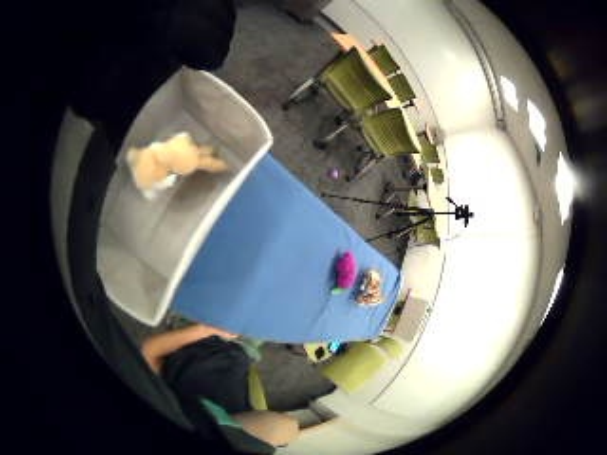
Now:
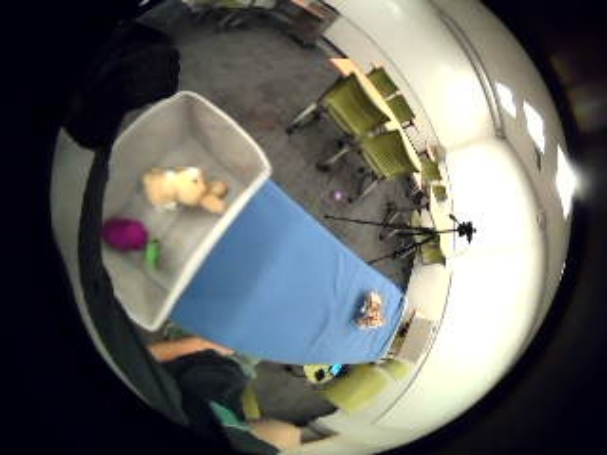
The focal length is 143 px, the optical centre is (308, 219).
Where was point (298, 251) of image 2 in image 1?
[298, 228]
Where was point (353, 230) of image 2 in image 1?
[351, 208]
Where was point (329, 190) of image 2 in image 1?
[326, 168]
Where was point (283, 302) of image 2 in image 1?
[284, 281]
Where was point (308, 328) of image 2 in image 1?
[309, 307]
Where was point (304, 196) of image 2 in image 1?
[300, 173]
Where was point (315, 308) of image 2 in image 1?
[316, 286]
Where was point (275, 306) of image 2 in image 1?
[276, 285]
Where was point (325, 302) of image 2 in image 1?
[325, 280]
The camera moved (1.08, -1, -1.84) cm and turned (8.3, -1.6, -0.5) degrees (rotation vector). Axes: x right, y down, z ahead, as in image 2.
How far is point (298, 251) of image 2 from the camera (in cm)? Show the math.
In image 1: (298, 228)
Lens distortion: small
Without the rotation = (298, 228) rotated by (-8.3, 1.6, 0.5) degrees = (302, 249)
Parallax in x = 302 - 298 = 4 px, too small to triangulate
Depth ≈ 40.3 cm
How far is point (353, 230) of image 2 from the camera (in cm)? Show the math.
In image 1: (351, 208)
Lens distortion: small
Without the rotation = (351, 208) rotated by (-8.3, 1.6, 0.5) degrees = (355, 229)
Parallax in x = 355 - 353 = 2 px, too small to triangulate
Depth ≈ 158.7 cm
